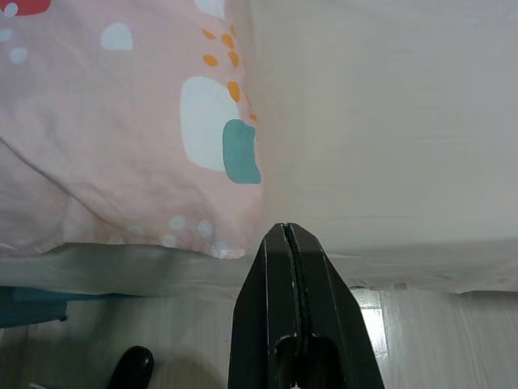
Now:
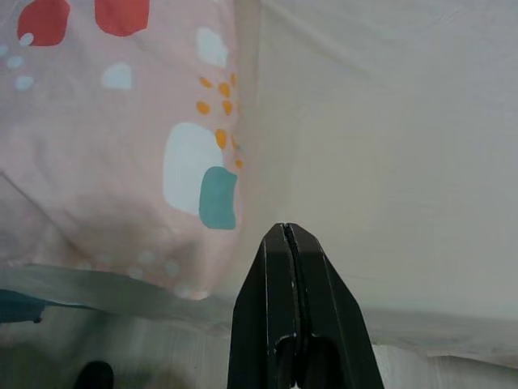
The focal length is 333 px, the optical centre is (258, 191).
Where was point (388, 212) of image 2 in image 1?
[410, 149]
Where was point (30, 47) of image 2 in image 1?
[16, 17]
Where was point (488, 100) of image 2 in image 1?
[498, 20]
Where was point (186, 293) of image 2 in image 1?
[223, 253]
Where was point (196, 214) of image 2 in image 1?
[222, 170]
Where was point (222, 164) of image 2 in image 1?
[239, 116]
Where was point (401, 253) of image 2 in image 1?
[429, 187]
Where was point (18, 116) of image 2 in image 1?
[19, 91]
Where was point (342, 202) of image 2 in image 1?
[362, 145]
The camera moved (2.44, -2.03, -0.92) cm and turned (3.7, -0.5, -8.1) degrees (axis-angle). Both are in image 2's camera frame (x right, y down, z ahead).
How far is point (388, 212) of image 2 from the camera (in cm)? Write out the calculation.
In image 1: (410, 149)
Lens distortion: small
Without the rotation = (410, 149) rotated by (-3.7, 0.5, 8.1) degrees = (416, 192)
Shift in x = 416 - 388 = 28 px
Pixels from centre = 416 - 258 = 158 px
Depth = (focal length · move right - pixels from centre · move ahead) / shift = (333 · 2.44 - 158 · (-0.92)) / 28 = (812.52 - (-145.36)) / 28 = 957.88 / 28 = 34.2 cm
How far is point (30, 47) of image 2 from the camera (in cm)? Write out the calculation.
In image 1: (16, 17)
Lens distortion: small
Without the rotation = (16, 17) rotated by (-3.7, 0.5, 8.1) degrees = (53, 14)
Shift in y = 14 - 47 = -33 px
Pixels from centre = 14 - 191 = -177 px
Depth = (focal length · move down - pixels from centre · move ahead) / shift = (333 · (-2.03) - (-177) · (-0.92)) / (-33) = (-675.99 - 162.84) / (-33) = -838.83 / (-33) = 25.4 cm
